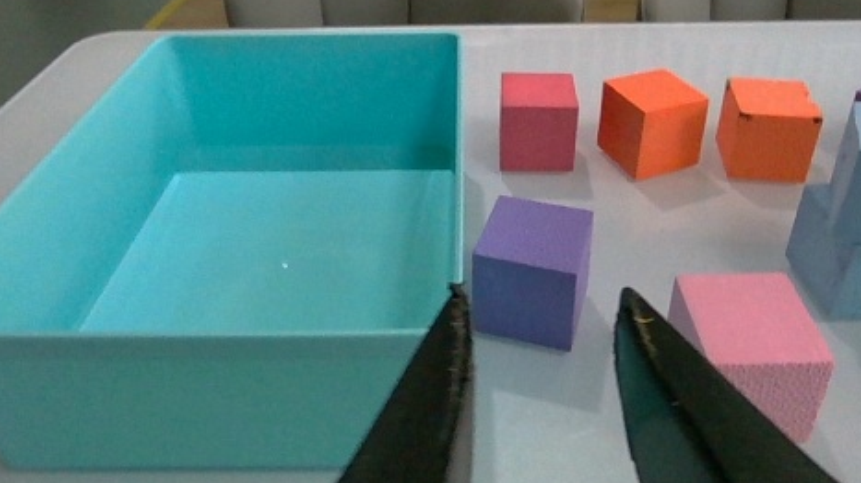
the turquoise bin at pixel (209, 284) distance to camera: 47.2 centimetres
remaining stroke from the jaw tips to the carried blue block at pixel (856, 281): 24.6 centimetres
fingertip-to-carried blue block at pixel (856, 281) lateral offset: Right 22.3 centimetres
the turquoise bin at pixel (209, 284) lateral position vs fingertips: Left 16.8 centimetres
